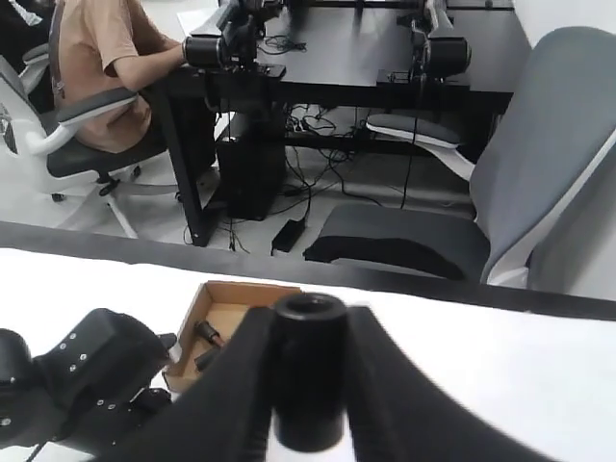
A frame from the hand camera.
The direct distance between the grey office chair seen at 539,184 and the black sleeve seen at 310,357 works out to 85.4 cm.
The direct distance between point 362,165 and point 571,193 works out to 157.6 cm.
The direct distance between point 144,302 and point 371,163 works out to 173.5 cm.
The direct distance between point 568,180 and point 584,76 works out to 22.5 cm.
